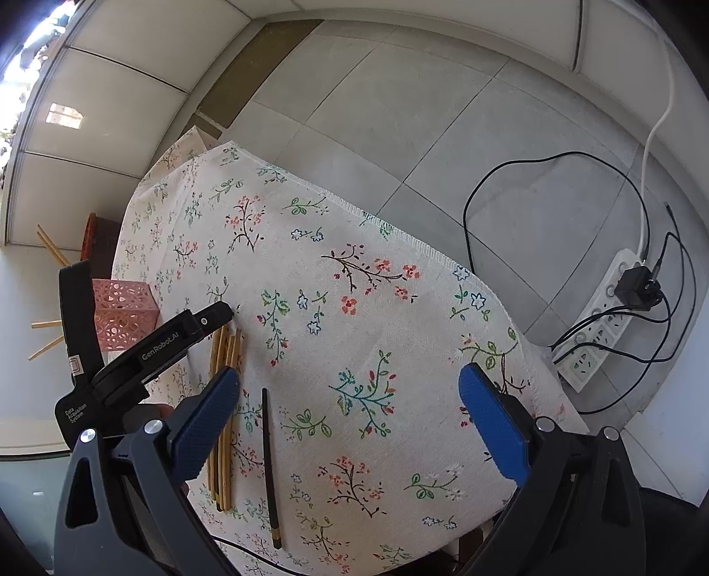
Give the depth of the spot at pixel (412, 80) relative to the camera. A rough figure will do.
41 centimetres
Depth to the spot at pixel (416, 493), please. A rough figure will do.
13 centimetres
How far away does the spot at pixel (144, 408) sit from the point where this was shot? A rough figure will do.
12 centimetres
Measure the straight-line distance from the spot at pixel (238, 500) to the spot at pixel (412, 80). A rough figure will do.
72 centimetres
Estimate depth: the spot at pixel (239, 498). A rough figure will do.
22 centimetres
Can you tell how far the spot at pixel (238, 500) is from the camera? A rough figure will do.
22 centimetres
